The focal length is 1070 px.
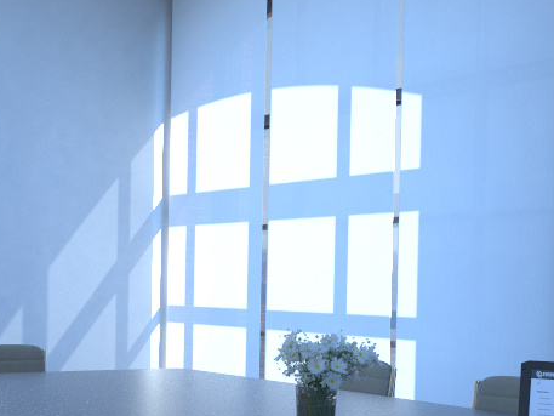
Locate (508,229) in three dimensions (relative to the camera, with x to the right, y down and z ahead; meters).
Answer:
(1.22, 0.12, 5.90)

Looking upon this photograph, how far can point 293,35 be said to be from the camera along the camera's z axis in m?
7.43

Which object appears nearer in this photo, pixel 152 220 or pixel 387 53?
pixel 387 53

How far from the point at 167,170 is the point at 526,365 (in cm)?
655

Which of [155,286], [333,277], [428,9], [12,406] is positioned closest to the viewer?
[12,406]

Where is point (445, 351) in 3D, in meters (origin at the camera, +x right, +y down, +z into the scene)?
(0.95, 0.81, 6.18)

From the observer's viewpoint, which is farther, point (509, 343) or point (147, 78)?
point (147, 78)

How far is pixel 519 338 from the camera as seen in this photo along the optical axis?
579cm

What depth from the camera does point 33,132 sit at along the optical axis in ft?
26.1

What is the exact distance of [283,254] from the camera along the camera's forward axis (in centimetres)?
738

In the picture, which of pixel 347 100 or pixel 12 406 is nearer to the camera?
pixel 12 406

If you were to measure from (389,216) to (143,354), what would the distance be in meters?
2.75

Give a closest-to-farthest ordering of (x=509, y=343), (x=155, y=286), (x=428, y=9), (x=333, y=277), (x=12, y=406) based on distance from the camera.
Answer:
(x=12, y=406), (x=509, y=343), (x=428, y=9), (x=333, y=277), (x=155, y=286)

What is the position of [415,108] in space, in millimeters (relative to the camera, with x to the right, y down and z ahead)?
(798, -573, 6500)

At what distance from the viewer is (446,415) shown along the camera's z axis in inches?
145

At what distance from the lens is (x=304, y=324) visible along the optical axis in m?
7.15

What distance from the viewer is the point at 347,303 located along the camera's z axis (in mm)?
6842

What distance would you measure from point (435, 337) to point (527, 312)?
656 mm

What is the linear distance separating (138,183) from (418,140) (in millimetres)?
2802

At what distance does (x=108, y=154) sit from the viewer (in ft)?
27.3

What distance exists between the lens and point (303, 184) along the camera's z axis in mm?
7250

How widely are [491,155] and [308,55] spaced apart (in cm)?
175

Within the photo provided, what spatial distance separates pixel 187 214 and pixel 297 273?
1.42 m
